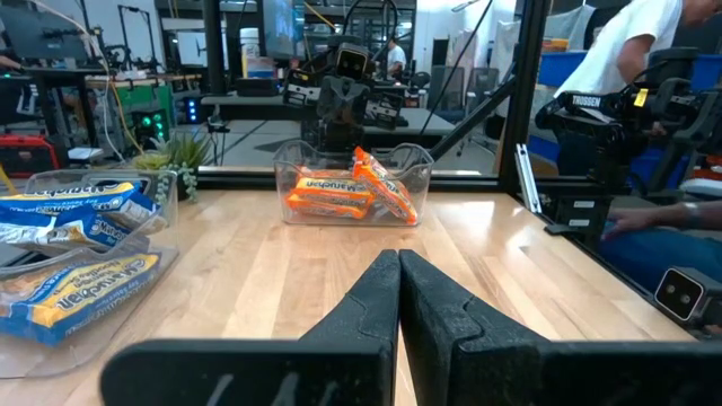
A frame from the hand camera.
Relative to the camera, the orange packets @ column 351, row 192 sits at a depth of 58 cm.
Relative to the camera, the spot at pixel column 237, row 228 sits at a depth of 56 cm.
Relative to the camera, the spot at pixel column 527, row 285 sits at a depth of 44 cm.
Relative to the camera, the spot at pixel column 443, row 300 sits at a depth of 7 cm.
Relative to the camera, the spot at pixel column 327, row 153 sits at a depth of 68 cm.
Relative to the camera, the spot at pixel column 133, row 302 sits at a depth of 38 cm.
